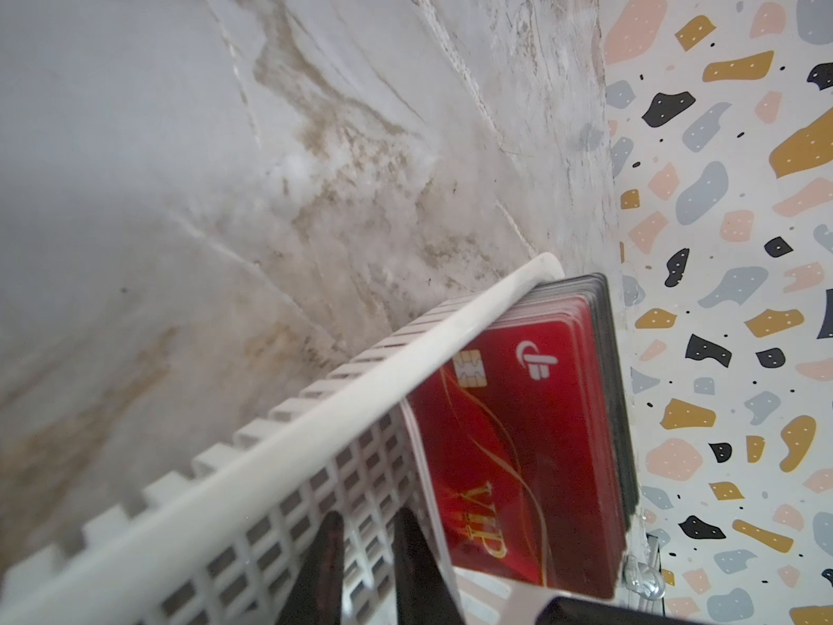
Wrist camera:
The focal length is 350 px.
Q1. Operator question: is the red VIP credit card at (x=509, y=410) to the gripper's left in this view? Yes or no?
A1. No

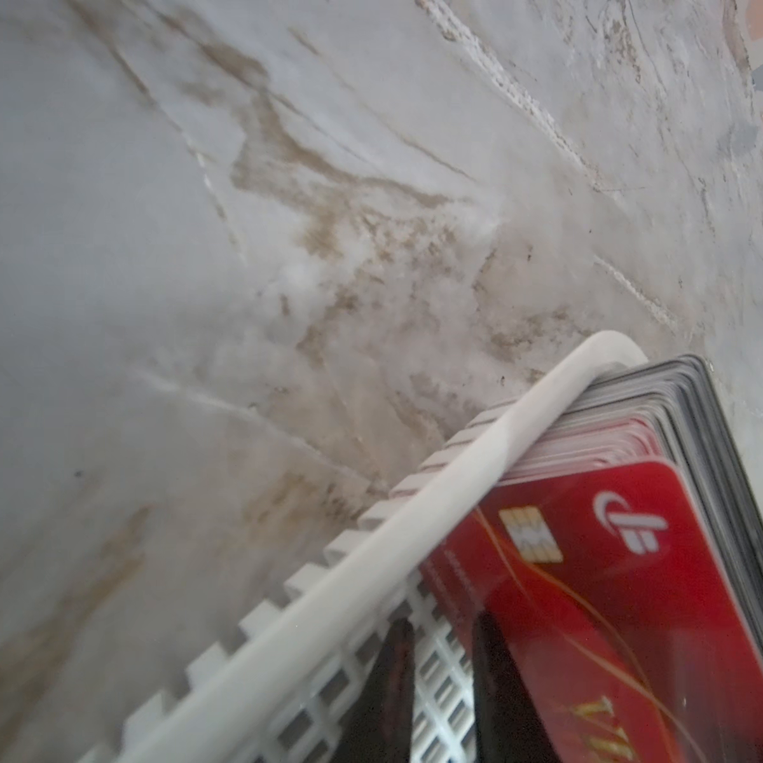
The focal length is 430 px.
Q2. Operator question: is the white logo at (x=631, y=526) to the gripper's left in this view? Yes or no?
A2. No

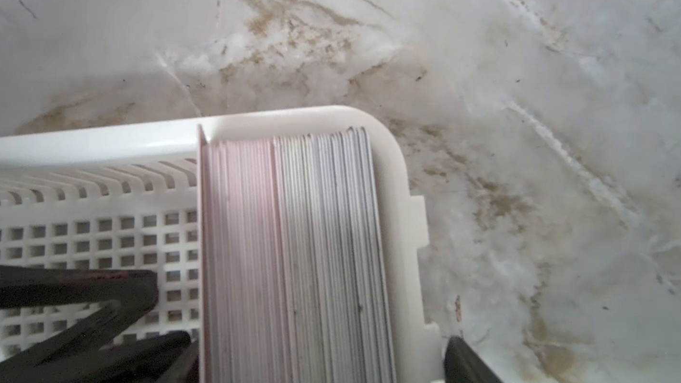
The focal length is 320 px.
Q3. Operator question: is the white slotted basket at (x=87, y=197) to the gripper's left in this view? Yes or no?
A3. Yes

